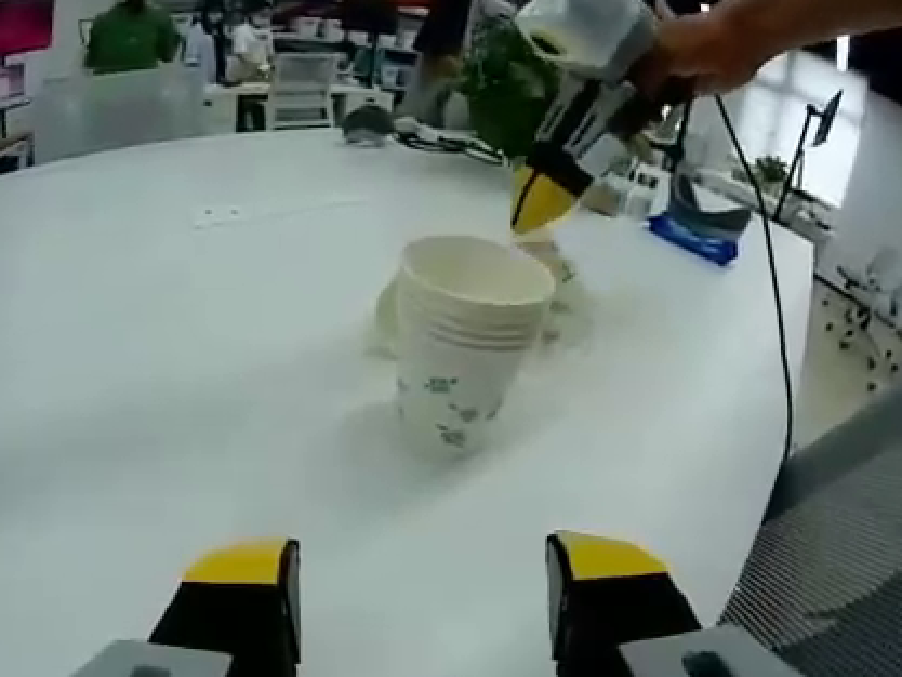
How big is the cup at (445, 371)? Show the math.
Physical size ≈ 11.6 cm
Edges: (421, 446), (489, 241)
Size in the image = √((489 - 421)² + (446 - 241)²) = 216 px
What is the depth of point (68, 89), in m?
0.709
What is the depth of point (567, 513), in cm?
22.5
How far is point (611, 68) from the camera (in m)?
0.236
